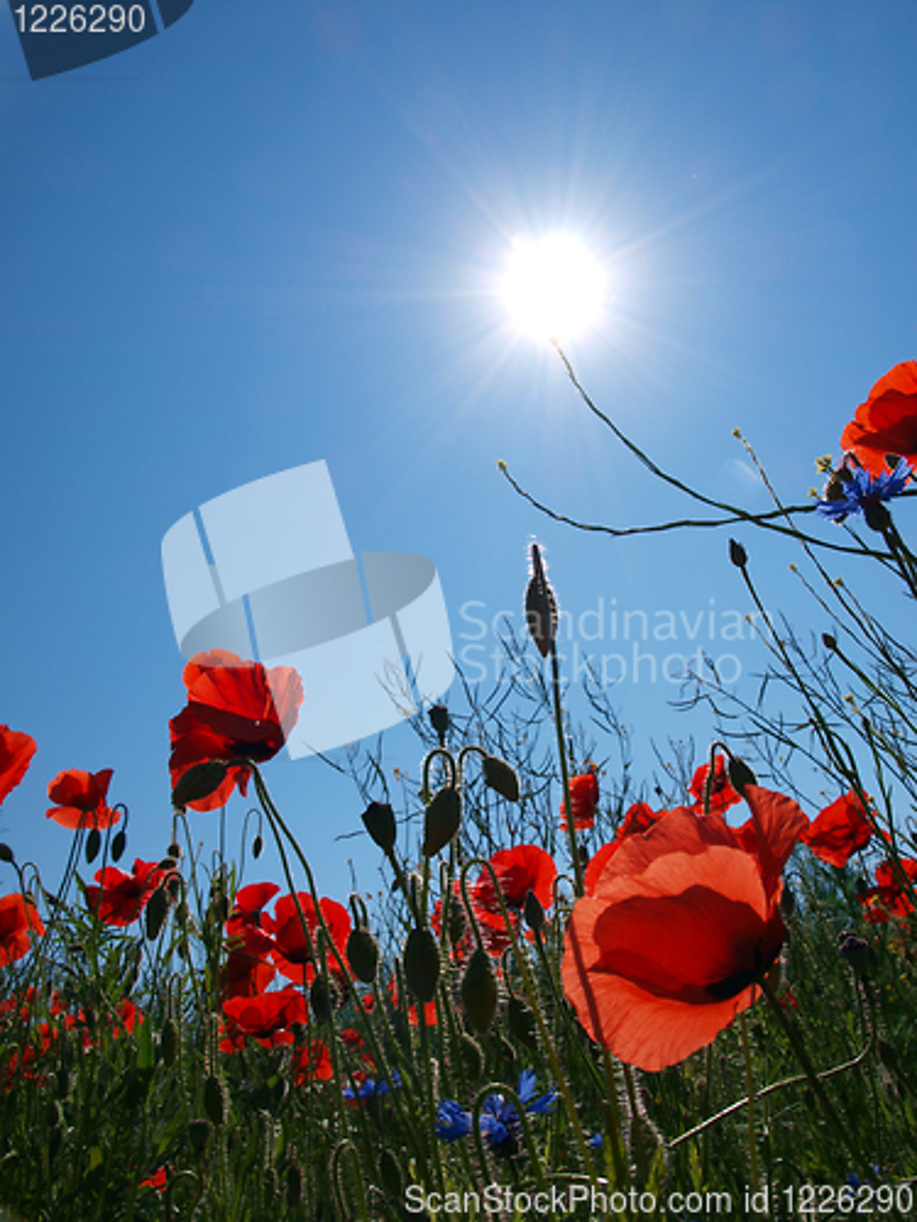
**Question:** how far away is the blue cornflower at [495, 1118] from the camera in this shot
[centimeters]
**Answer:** 32.2

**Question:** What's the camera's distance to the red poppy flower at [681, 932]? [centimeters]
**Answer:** 19.6

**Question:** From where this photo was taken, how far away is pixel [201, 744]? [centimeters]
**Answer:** 36.1

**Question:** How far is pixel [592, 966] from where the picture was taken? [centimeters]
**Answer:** 19.6

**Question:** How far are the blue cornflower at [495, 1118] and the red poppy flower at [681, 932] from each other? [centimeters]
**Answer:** 16.8

